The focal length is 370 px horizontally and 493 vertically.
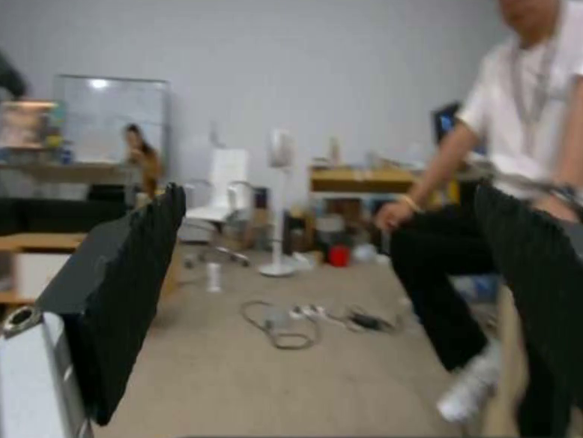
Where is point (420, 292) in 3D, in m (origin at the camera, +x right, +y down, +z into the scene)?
(0.422, 0.180, 1.198)

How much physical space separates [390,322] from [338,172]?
83.59 inches

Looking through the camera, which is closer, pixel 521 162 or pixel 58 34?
pixel 521 162

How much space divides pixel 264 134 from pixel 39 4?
3493 millimetres

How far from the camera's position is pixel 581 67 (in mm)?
937

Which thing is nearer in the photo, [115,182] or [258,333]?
[258,333]

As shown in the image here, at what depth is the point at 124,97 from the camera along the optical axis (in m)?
5.231

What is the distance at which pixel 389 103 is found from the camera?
5.048 m

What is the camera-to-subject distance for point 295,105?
16.855 feet

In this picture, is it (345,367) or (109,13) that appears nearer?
(345,367)

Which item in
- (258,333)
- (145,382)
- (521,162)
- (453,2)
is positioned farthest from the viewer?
(453,2)

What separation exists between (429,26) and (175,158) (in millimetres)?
3857

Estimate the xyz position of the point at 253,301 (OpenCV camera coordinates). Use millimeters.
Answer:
(-275, 449, 2696)

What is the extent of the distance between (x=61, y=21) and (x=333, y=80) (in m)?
3.928

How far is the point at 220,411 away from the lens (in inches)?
55.36

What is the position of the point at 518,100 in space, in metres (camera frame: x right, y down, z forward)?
(0.700, -0.274, 1.097)

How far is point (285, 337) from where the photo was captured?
2.056 m

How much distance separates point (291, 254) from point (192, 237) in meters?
1.621

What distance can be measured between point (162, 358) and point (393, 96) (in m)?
4.232

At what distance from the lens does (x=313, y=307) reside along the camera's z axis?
8.143 ft

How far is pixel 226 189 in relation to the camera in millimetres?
3802

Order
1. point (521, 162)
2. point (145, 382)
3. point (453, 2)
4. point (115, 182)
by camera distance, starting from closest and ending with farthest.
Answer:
point (521, 162), point (145, 382), point (115, 182), point (453, 2)

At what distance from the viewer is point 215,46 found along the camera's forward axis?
5163 mm
